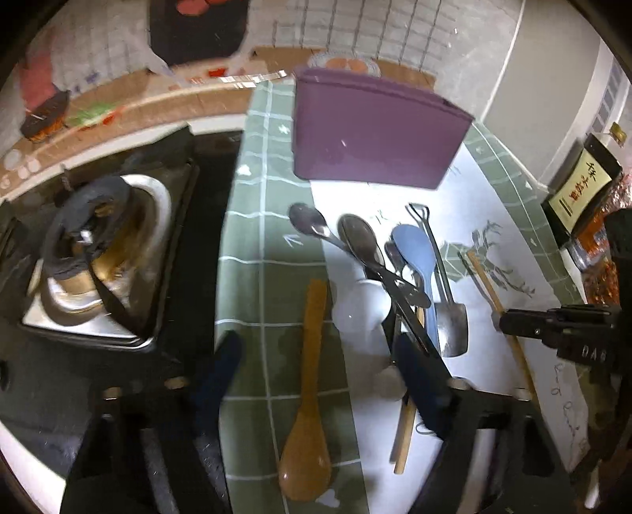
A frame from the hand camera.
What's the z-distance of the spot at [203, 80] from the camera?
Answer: approximately 10.4 inches
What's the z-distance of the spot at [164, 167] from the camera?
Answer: approximately 8.0 inches
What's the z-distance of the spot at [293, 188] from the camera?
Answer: approximately 8.9 inches
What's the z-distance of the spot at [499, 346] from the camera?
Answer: approximately 6.3 inches
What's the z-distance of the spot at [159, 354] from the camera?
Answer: approximately 5.0 inches
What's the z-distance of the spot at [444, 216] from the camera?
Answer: approximately 9.5 inches
